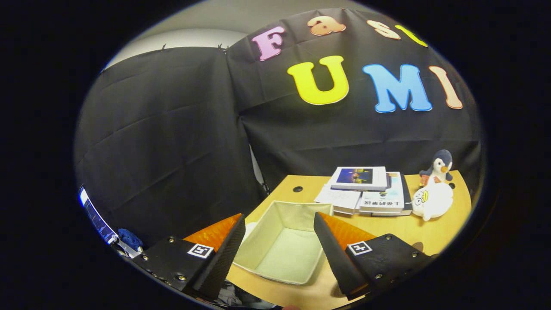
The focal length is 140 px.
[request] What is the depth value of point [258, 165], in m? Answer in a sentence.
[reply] Point [258, 165] is at a depth of 1.132 m.
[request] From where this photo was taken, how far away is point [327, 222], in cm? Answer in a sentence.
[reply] Measured from the camera, point [327, 222] is 11.6 cm away.
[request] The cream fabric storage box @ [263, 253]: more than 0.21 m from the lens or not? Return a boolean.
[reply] true
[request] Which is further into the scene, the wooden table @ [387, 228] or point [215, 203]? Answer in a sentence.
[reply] Of the pair the wooden table @ [387, 228] and point [215, 203], the one farther out is point [215, 203].
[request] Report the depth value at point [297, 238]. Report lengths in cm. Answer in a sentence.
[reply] Point [297, 238] sits 39.7 cm from the camera.
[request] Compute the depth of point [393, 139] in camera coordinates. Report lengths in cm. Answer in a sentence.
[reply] Seen from the camera, point [393, 139] lies at a depth of 56.3 cm.
